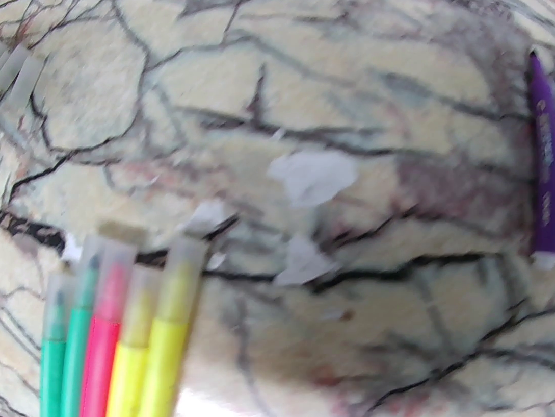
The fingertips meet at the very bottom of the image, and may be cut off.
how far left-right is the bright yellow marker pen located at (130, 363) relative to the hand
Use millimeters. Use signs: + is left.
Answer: 55
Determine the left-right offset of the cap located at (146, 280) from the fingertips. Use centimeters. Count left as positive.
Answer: 4.7
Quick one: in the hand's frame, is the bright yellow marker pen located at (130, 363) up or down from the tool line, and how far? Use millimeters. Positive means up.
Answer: -26
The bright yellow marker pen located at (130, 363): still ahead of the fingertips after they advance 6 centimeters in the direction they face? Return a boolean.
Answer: false
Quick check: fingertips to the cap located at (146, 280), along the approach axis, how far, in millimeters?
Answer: 62
